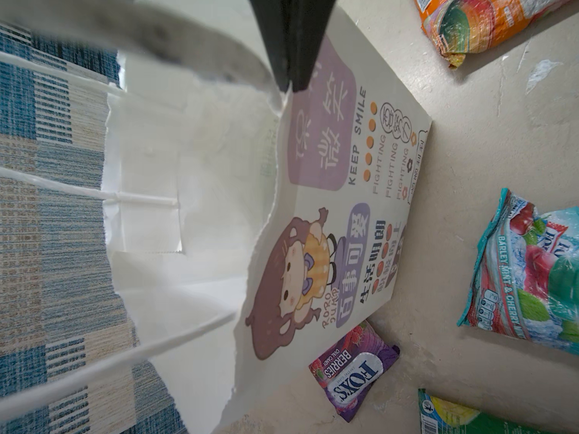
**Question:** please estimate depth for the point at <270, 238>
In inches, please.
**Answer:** 4.1

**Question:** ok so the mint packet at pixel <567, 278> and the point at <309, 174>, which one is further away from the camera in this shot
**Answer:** mint packet at pixel <567, 278>

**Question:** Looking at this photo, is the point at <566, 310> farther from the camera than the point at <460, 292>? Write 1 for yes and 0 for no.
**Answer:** 0

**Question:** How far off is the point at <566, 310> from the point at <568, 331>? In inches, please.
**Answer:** 0.7

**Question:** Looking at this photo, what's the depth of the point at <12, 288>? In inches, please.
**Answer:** 19.3

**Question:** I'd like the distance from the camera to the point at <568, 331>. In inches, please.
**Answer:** 7.8

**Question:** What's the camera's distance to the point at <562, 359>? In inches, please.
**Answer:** 8.9

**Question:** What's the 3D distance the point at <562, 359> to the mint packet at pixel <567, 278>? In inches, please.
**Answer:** 3.5

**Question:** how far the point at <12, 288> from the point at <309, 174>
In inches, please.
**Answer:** 26.2

